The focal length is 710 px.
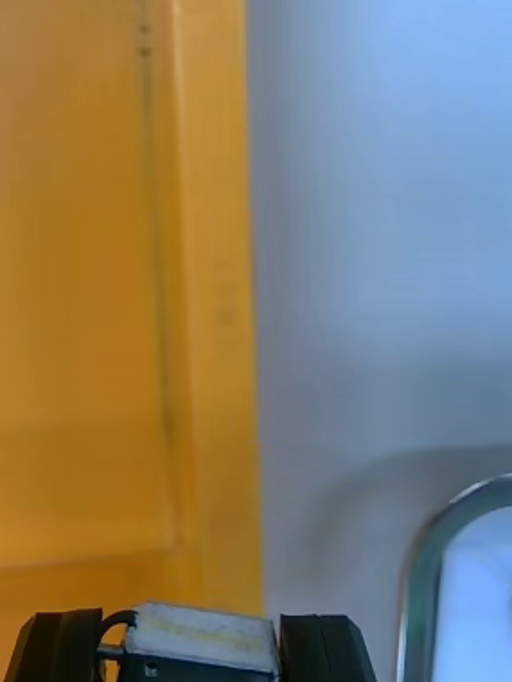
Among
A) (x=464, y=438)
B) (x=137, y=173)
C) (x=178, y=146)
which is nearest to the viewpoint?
(x=178, y=146)

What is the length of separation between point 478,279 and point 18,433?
166mm

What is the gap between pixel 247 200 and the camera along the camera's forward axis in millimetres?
157

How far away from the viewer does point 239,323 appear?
0.166 m

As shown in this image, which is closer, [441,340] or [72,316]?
[72,316]

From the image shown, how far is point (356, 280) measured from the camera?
24.0 cm

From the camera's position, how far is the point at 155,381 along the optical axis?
23.8 centimetres

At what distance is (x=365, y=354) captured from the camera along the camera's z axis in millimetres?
249

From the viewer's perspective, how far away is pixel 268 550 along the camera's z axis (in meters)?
0.269

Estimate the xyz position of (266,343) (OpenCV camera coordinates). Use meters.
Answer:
(0.003, 0.001, 0.242)

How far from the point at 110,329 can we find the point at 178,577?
0.297 feet

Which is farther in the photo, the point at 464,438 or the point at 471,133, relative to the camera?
the point at 464,438

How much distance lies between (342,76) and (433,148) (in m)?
0.038

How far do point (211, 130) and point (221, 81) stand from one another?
0.034ft

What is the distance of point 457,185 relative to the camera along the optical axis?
0.770 feet

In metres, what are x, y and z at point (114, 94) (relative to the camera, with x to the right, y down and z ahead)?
(-0.043, -0.074, 0.206)

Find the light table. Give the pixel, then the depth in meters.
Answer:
(451, 108), 0.226 meters

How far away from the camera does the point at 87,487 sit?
0.247m
